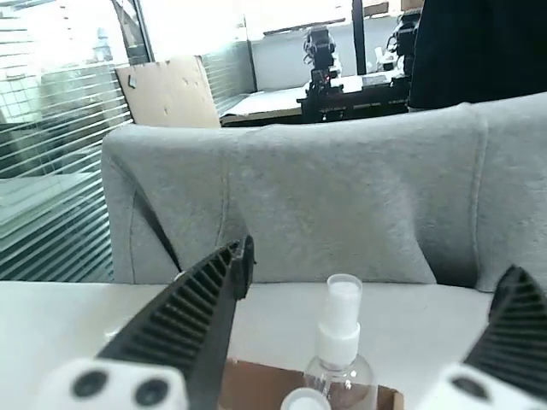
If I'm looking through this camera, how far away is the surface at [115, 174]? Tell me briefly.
0.429 meters.
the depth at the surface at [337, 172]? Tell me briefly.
Close to 0.356 meters.
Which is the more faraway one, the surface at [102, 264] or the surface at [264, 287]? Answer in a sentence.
It's the surface at [102, 264].
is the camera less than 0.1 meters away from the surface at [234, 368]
Nope
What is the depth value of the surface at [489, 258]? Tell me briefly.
Maybe 0.376 meters.
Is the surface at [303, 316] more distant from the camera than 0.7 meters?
Nope
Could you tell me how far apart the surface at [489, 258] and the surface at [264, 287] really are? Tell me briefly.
0.243 meters or so.
